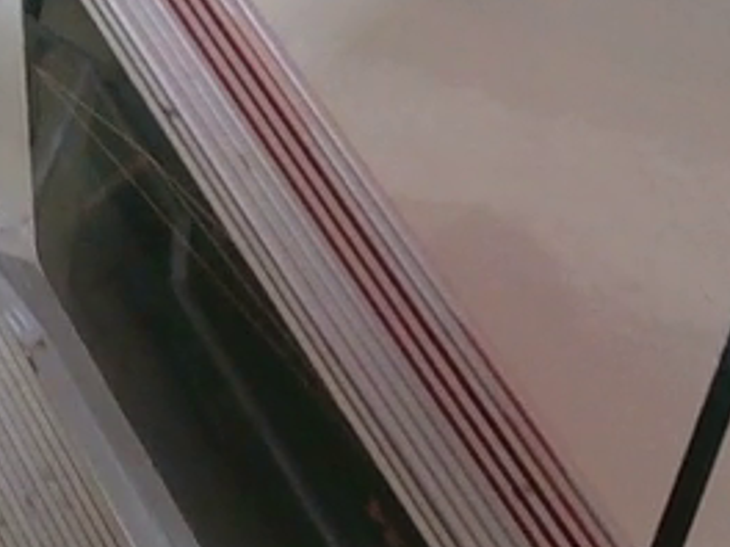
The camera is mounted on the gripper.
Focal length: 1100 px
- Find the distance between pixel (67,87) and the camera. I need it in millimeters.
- 95 mm
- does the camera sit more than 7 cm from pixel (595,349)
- Yes
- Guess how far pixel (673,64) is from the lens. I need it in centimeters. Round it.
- 15 cm
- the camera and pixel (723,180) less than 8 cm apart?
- No
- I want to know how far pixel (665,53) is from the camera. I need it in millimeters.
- 146 mm
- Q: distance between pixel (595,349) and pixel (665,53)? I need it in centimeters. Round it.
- 4 cm
